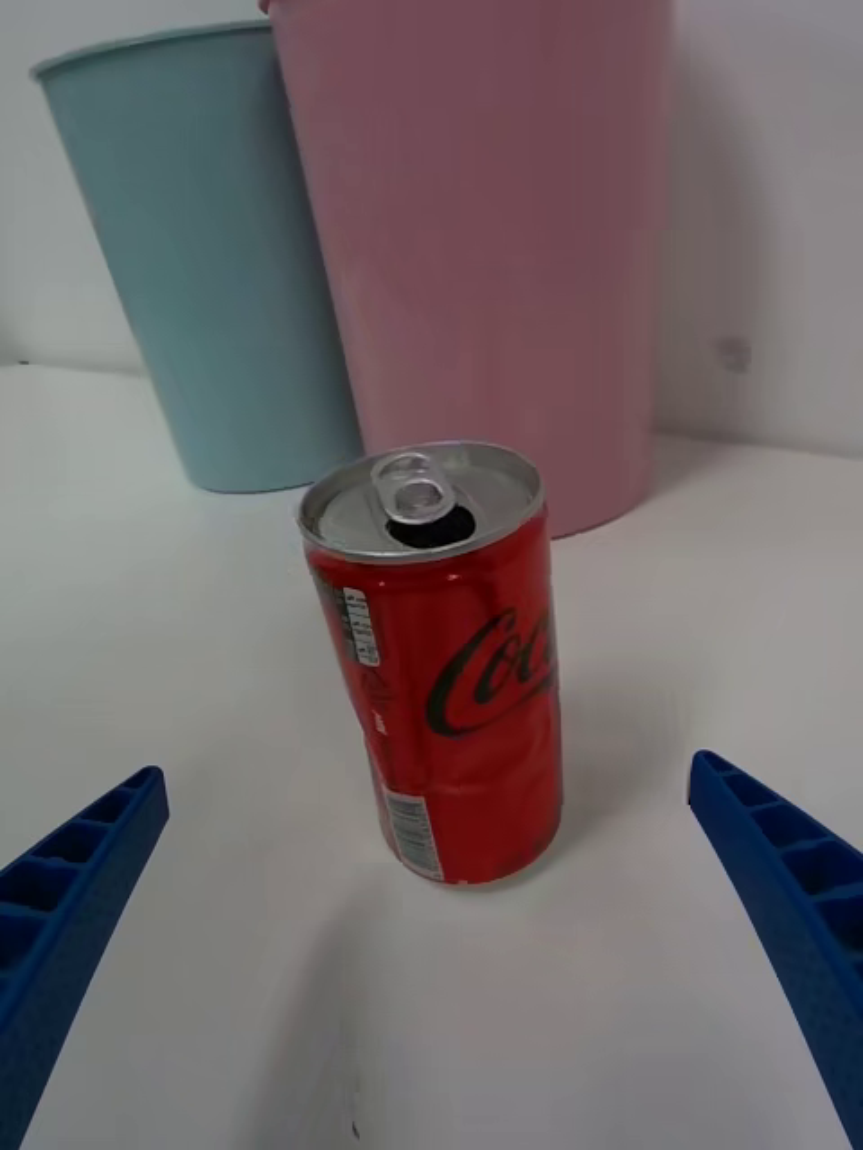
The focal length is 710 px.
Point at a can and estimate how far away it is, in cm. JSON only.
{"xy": [443, 663], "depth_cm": 14.3}
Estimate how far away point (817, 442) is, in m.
0.366
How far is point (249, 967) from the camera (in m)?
0.175
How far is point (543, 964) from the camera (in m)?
0.165
